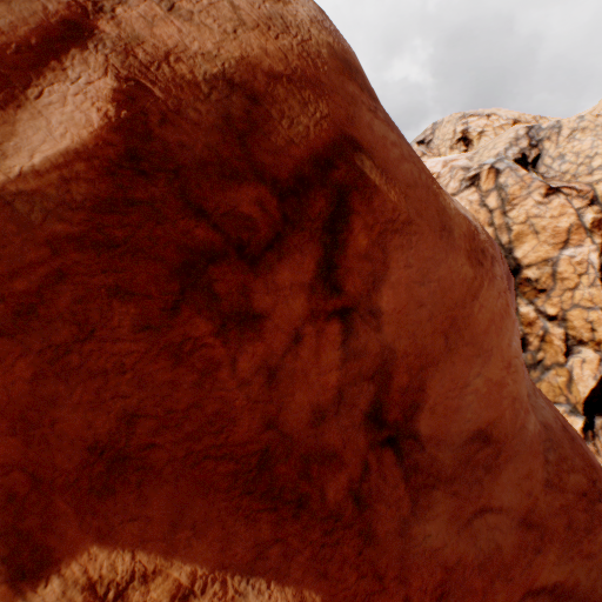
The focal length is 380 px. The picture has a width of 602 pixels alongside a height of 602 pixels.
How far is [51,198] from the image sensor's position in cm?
260

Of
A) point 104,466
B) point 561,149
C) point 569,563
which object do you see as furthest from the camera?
point 561,149

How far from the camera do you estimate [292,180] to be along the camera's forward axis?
10.2ft

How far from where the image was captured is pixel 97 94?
2.67 m

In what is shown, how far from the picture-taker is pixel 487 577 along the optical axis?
13.9ft

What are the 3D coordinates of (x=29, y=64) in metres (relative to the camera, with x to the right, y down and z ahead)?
(-1.85, -1.63, 2.60)

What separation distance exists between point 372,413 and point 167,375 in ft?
6.59

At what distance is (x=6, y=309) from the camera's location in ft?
8.60

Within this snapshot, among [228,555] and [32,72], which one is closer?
[32,72]

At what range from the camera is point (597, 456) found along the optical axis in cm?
1815

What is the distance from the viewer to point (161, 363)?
2.96 metres

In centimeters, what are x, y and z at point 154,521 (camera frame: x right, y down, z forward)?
(-109, 165, 302)

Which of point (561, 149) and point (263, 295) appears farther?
point (561, 149)

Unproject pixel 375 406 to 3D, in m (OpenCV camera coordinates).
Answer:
(0.76, 1.05, 3.84)

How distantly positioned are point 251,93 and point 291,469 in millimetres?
3207

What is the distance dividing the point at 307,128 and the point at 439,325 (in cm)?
243

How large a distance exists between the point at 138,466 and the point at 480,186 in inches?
987

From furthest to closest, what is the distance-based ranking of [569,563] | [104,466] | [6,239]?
[569,563]
[104,466]
[6,239]

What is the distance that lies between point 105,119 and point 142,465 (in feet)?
8.48

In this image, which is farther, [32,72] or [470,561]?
[470,561]

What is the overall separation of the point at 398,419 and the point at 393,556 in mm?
1221

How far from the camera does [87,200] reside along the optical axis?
2.66m

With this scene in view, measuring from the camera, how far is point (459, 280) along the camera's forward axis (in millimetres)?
4102
